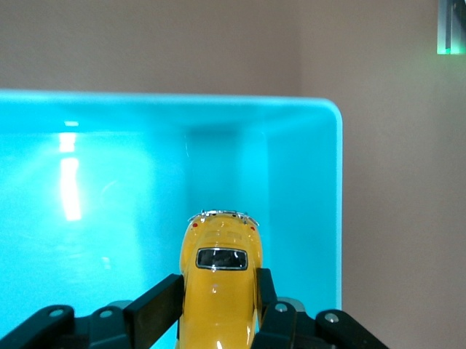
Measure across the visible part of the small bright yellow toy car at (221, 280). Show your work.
Actual size ≈ 3.6 cm
Endpoints: (184, 278), (255, 282)
Size in pixels = sqrt((255 - 184)^2 + (282 - 278)^2) = 71 px
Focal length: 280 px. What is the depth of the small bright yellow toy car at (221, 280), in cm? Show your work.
Distance from the camera = focal length * actual size / size in pixels = 280 * 3.6 / 71 = 14.2 cm
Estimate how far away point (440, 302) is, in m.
0.358
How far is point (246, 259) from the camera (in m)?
0.143
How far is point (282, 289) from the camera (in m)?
0.258
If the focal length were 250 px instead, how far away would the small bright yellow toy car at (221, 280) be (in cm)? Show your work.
Distance from the camera = focal length * actual size / size in pixels = 250 * 3.6 / 71 = 12.7 cm
